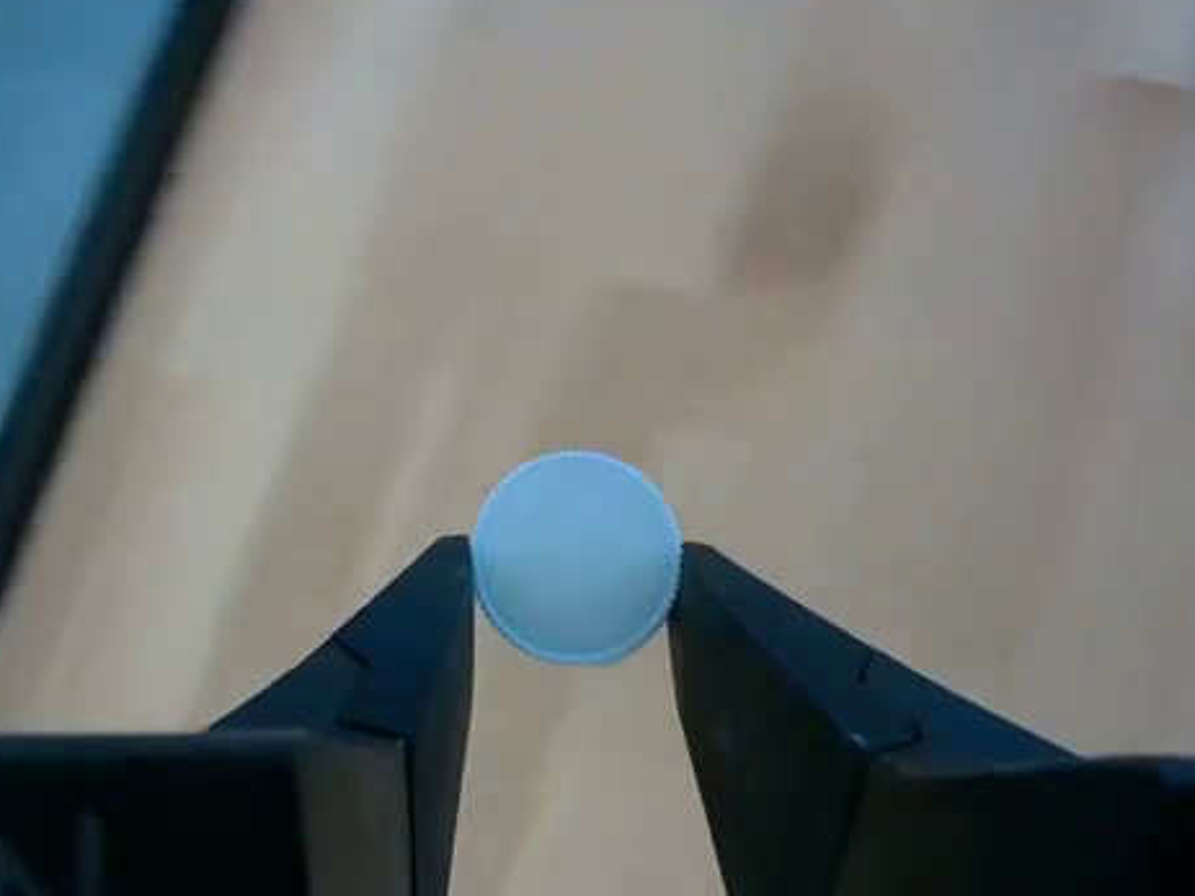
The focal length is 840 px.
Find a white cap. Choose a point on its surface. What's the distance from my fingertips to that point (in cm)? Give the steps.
Where the fingertips would meet: at (583, 584), depth ≈ 11.0 cm
White cap: at (576, 543), depth ≈ 10.4 cm
Ahead = object depth - fingertip depth = 10.4 - 11.0 = -0.6 cm
Right of the fingertips ≈ -0.1 cm
Down from the fingertips ≈ -0.6 cm
Total distance = √(ahead² + right² + down²) = √((-0.6)² + (-0.1)² + (-0.6)²) = 0.9 cm
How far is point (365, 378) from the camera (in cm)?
34.3
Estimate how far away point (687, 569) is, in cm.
9.6
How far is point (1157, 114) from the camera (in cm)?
30.0
